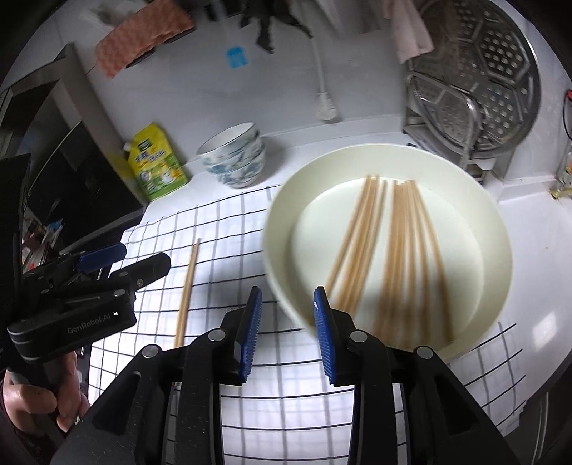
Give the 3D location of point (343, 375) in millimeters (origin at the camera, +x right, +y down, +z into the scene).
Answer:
(19, 45, 64)

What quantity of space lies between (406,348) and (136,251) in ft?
1.591

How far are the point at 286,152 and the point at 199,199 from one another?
215mm

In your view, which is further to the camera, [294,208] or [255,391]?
[294,208]

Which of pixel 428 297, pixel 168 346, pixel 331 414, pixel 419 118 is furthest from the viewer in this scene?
pixel 419 118

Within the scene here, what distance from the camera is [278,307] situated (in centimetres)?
26.0

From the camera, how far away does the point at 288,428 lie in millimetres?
172

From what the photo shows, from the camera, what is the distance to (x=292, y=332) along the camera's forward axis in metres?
0.238

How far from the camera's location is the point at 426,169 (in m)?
0.265

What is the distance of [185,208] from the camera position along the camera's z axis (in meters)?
0.396

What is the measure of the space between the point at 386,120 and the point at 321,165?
288 mm

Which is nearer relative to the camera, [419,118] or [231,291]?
[231,291]

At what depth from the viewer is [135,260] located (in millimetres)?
368

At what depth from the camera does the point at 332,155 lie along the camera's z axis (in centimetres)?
28.7

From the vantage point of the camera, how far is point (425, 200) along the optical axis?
0.271 meters

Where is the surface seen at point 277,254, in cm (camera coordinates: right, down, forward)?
(-1.1, 1.2, 24.7)

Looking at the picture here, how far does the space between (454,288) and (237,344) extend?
0.786 ft

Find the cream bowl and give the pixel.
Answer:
(500, 250)
